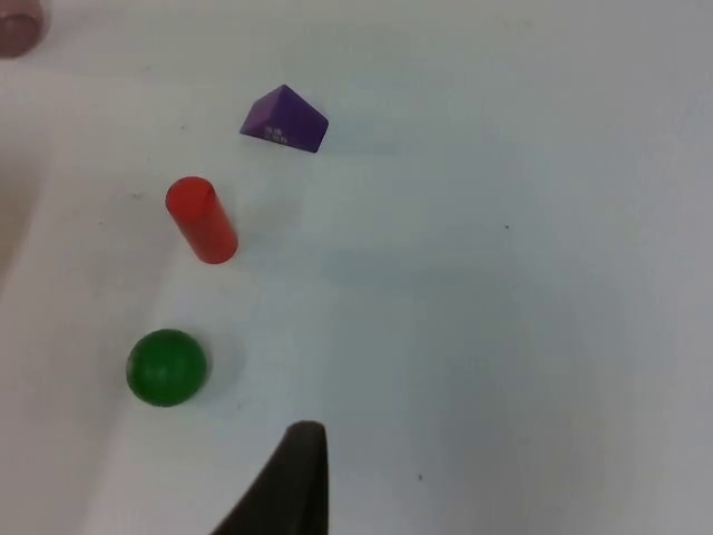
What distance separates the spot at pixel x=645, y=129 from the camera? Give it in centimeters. 46.9 centimeters from the camera.
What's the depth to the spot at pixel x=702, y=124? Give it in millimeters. The camera is 467 millimeters from the spot at pixel x=702, y=124.
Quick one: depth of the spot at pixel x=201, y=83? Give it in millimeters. About 511 millimeters from the camera.
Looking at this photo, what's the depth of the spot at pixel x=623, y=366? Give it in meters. About 0.400 meters.
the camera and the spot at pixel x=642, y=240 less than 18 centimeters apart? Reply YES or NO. NO
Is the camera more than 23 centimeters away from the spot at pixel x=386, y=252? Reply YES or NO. YES
